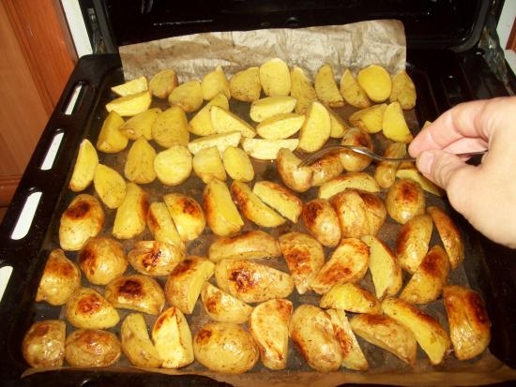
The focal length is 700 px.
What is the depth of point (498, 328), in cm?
60.7
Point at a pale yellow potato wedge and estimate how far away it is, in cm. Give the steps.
Position in the image: (245, 246)
Opposite edges: (208, 249), (279, 244)
Size in the image = sqrt((279 - 208)^2 + (249 - 244)^2) = 71 px
Real size: about 6.6 cm
Depth = focal length * real size / size in the image = 700 * 6.6 / 71 = 65.1 cm
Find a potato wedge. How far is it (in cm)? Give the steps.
Position in the image: (252, 280)
Opposite edges: (215, 273), (293, 289)
Size in the image = sqrt((293 - 215)^2 + (289 - 273)^2) = 80 px
Real size: about 7.1 cm
Depth = focal length * real size / size in the image = 700 * 7.1 / 80 = 62.1 cm
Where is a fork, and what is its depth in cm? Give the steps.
Position in the image: (367, 153)
Opposite edges: (305, 158), (483, 153)
Size in the image = sqrt((483 - 305)^2 + (158 - 153)^2) = 178 px
Real size: about 18.0 cm
Depth = focal length * real size / size in the image = 700 * 18.0 / 178 = 70.8 cm
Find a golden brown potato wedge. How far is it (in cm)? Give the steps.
Position in the image: (272, 331)
Opposite edges: (271, 300), (273, 368)
Size in the image = sqrt((273 - 271)^2 + (368 - 300)^2) = 68 px
Real size: about 5.9 cm
Depth = focal length * real size / size in the image = 700 * 5.9 / 68 = 60.7 cm
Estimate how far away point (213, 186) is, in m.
0.699
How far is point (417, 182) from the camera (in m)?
0.707
